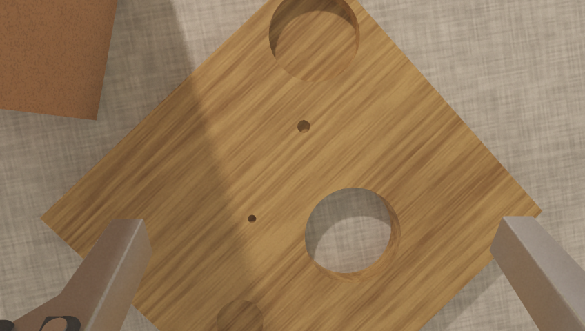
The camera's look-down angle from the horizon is 84°.
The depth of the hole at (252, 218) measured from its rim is 0.5 cm.
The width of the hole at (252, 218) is 0.5 cm.
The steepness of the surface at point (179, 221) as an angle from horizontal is 0°.
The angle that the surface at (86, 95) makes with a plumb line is 0°.
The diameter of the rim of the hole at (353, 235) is 5.5 cm.
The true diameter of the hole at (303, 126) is 0.7 cm.
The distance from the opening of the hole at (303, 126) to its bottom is 0.4 cm.
